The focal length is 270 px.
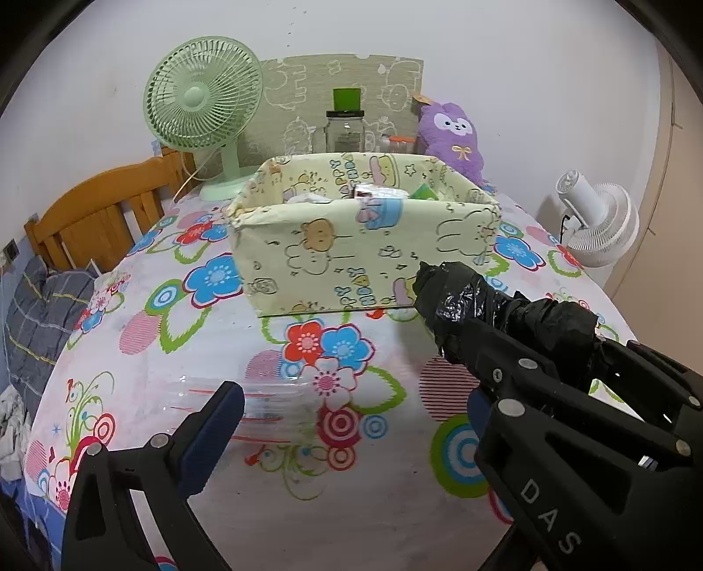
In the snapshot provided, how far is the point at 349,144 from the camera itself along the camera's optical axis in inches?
17.23

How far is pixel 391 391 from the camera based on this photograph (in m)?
0.175

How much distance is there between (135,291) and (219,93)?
1.031 ft

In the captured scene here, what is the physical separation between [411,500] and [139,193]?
84.9 cm

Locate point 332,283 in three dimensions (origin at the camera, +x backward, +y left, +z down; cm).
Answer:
(-19.7, 1.6, -1.8)

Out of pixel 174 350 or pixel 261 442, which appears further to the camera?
pixel 174 350

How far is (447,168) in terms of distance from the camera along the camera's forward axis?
0.241 metres

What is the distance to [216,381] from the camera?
6.98 inches

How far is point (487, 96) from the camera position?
0.461 metres

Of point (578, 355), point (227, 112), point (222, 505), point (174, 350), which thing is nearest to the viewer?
point (578, 355)

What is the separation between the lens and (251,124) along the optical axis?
0.493 m

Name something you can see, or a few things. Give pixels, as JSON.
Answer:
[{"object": "clear plastic packet", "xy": [250, 409]}]

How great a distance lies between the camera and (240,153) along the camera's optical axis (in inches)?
21.23

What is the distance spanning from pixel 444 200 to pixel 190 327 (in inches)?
10.81

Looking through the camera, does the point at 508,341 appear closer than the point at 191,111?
Yes

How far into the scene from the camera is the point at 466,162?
46.1 cm

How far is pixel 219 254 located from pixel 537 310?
32.5 cm

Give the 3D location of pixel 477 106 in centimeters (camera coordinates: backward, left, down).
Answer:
(-48.4, -30.8, -50.1)
